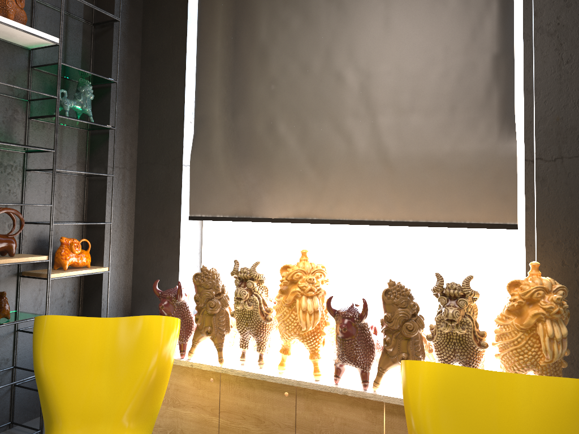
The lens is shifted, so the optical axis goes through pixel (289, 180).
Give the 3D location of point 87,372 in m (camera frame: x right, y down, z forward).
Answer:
(-0.89, 0.84, 2.20)

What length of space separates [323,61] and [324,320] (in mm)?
1657

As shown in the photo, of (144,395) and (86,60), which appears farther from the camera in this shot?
(86,60)

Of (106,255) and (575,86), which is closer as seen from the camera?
(575,86)

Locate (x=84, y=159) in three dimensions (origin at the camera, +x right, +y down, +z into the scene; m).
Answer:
(-1.49, -0.15, 3.64)

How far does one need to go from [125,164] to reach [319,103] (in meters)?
1.57

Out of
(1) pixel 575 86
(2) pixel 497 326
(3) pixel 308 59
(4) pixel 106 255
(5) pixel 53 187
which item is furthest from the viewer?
(4) pixel 106 255

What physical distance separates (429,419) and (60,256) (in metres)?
2.56

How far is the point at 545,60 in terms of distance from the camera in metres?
2.52

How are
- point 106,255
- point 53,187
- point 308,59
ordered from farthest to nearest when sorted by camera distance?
point 106,255, point 308,59, point 53,187

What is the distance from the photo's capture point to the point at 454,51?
2.93m

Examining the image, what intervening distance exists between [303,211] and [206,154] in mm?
861

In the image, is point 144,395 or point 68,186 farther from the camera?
point 68,186

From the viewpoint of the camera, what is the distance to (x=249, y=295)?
265 cm

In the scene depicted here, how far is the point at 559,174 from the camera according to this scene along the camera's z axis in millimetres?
2459

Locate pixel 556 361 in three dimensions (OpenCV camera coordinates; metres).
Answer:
(1.10, 0.75, 2.06)

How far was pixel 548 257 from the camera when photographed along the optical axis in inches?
96.7

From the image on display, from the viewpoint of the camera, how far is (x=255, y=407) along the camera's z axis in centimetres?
263

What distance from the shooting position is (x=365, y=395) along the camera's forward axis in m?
2.35

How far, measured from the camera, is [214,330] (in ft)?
8.98

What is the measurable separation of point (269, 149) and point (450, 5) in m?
1.42

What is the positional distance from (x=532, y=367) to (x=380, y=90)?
68.5 inches

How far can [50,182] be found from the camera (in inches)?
133
